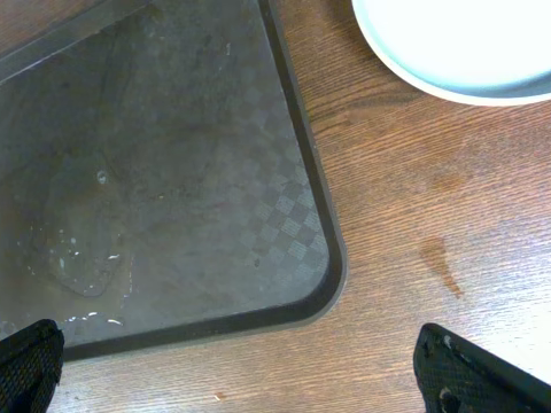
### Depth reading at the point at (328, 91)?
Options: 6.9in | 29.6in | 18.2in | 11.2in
11.2in

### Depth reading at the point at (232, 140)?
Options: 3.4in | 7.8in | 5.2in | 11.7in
11.7in

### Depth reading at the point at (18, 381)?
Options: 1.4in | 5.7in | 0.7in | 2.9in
2.9in

